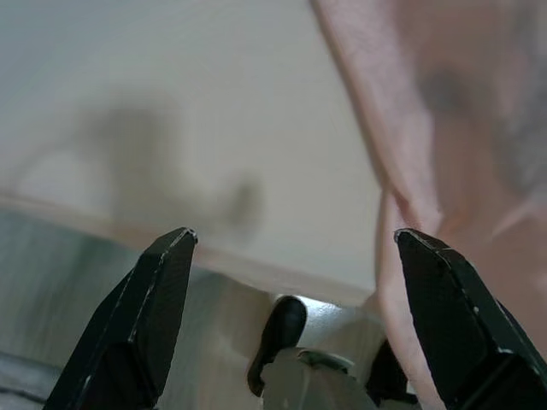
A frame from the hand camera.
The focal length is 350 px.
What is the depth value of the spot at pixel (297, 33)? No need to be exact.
Looking through the camera, the spot at pixel (297, 33) is about 10 inches away.

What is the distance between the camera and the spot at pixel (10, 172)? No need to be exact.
The picture puts the spot at pixel (10, 172) at a depth of 9 inches.

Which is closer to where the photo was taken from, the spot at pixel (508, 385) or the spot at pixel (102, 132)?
Of the two, the spot at pixel (508, 385) and the spot at pixel (102, 132), the one nearest the camera is the spot at pixel (508, 385).

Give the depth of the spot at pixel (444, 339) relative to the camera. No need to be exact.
The spot at pixel (444, 339) has a depth from the camera of 3 inches.

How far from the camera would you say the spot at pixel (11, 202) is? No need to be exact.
In this image, the depth of the spot at pixel (11, 202) is roughly 9 inches.

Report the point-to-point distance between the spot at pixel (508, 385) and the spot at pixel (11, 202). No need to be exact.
The Euclidean distance from the spot at pixel (508, 385) to the spot at pixel (11, 202) measures 11 inches.

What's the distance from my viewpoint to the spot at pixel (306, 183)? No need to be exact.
The estimated depth of the spot at pixel (306, 183) from the camera is 9 inches.

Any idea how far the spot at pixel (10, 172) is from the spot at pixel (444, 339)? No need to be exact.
A straight line from the spot at pixel (10, 172) to the spot at pixel (444, 339) would be 10 inches long.

